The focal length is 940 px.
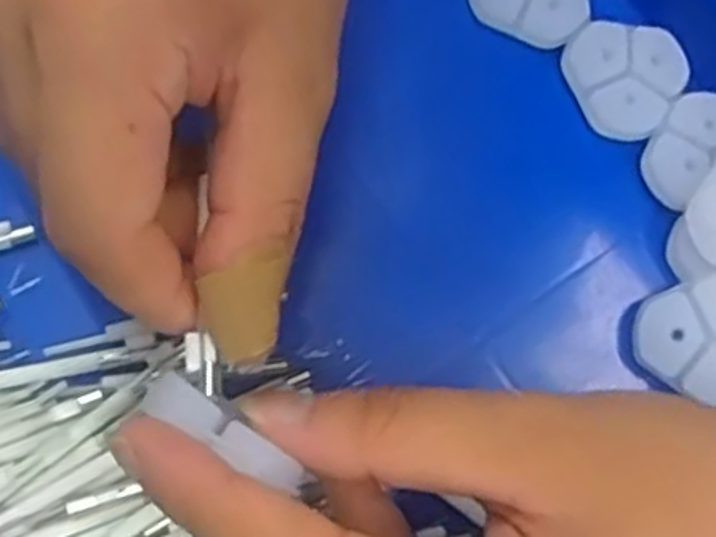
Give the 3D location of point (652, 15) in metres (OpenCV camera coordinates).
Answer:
(0.093, -0.080, 0.307)

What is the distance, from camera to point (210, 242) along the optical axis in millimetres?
195

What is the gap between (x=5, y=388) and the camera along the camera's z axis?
256mm

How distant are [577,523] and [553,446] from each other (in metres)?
0.016

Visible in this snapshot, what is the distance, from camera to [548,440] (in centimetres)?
19.2

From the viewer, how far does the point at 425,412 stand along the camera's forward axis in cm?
19.5

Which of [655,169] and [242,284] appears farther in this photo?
[655,169]

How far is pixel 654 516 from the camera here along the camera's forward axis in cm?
18.4

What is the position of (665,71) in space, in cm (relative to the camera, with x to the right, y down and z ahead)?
(9.2, -5.9, 29.1)

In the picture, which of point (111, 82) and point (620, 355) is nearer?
point (111, 82)

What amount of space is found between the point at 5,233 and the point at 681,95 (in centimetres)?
20.6

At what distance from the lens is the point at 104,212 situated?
178 mm

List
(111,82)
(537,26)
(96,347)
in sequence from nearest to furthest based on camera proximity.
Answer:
1. (111,82)
2. (96,347)
3. (537,26)

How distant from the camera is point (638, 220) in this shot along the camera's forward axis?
29.5 cm

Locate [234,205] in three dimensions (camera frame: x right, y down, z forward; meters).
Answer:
(-0.026, -0.013, 0.194)

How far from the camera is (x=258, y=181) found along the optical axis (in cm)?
19.6

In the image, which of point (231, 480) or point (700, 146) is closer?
point (231, 480)

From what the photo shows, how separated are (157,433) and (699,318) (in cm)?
16.5

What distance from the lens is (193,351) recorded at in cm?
20.0

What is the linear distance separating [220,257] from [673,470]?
9.9 centimetres

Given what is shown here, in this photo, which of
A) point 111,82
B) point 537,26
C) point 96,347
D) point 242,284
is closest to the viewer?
point 111,82

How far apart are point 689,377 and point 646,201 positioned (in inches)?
2.19

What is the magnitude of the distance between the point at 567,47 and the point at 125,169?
167mm
